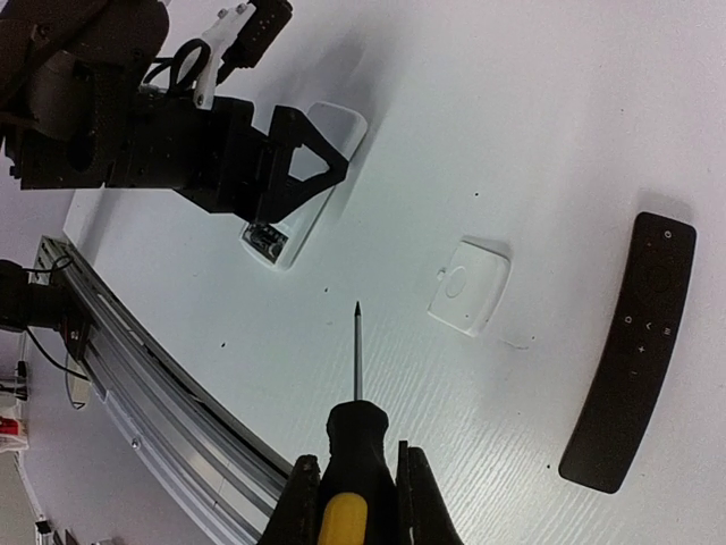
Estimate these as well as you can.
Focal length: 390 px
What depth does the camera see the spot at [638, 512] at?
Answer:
0.150 metres
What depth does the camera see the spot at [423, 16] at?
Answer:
0.275 metres
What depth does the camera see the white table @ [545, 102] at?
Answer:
0.218 metres
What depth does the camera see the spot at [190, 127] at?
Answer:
0.196 metres
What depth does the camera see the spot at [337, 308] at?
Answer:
0.267 metres
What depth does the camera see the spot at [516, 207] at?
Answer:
0.219 metres
